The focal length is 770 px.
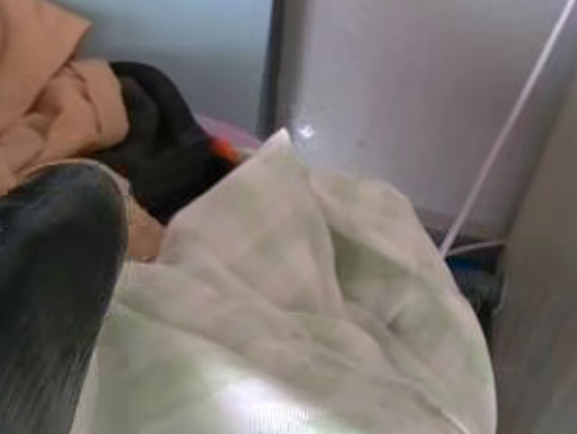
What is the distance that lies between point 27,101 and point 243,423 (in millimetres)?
219

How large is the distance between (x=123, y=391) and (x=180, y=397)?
0.43 inches

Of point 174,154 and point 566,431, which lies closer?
point 174,154

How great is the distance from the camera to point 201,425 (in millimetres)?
150

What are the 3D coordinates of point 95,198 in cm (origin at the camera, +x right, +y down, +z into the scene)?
(-2.4, -0.3, 9.8)

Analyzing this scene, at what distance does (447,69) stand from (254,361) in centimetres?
72.1

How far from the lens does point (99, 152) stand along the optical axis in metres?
0.315

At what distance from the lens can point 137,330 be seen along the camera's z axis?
16.3cm

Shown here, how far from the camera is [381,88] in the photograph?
0.870 meters

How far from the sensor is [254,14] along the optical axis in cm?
42.4

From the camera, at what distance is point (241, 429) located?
0.492 feet

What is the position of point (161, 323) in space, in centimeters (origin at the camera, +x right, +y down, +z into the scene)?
(-2.7, 2.2, 16.8)

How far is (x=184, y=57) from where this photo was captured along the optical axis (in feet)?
1.378

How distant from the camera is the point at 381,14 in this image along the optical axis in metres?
0.813

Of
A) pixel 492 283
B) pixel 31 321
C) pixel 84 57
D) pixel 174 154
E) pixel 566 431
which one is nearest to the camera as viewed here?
pixel 31 321

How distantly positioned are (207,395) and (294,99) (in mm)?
775

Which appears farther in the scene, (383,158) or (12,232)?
(383,158)

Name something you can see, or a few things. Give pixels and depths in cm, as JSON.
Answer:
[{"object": "pale green checked cloth", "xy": [273, 431], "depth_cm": 15.0}]
